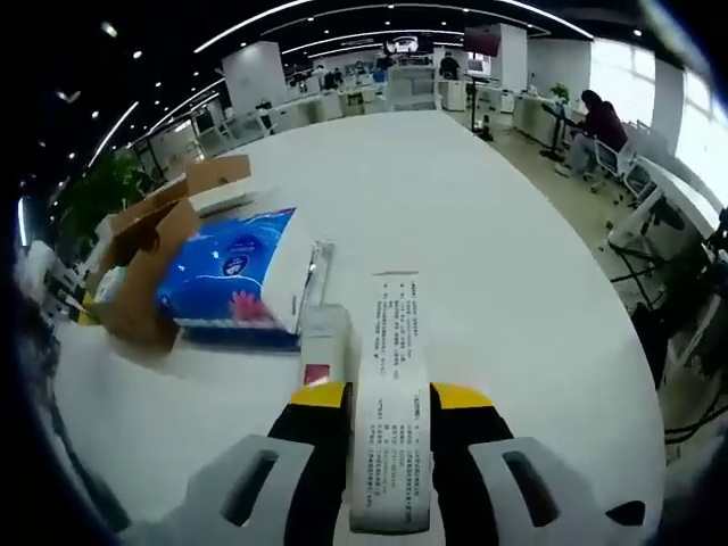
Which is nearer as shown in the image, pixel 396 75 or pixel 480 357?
pixel 480 357

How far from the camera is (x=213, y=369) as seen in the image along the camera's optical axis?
16.6 cm

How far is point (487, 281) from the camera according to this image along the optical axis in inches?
7.81

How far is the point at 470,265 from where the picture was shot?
0.700 feet

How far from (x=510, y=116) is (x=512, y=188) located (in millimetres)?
4036

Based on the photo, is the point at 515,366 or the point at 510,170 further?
the point at 510,170

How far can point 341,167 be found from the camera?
40.1cm

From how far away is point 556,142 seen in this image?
217.1 cm

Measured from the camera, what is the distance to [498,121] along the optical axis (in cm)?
291.5

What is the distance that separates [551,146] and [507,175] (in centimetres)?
328.9

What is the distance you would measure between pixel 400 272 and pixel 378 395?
0.14 meters

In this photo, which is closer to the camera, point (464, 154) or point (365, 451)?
point (365, 451)

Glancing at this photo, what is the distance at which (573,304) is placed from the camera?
16.8cm

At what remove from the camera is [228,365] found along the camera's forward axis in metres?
0.17

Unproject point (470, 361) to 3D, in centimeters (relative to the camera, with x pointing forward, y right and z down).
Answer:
(15.5, 6.3, 6.0)

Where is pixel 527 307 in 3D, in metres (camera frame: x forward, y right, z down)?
(0.175, 0.123, 0.026)

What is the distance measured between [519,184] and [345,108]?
3.44 m

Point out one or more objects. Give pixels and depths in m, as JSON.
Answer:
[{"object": "round table", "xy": [490, 228], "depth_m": 0.247}]
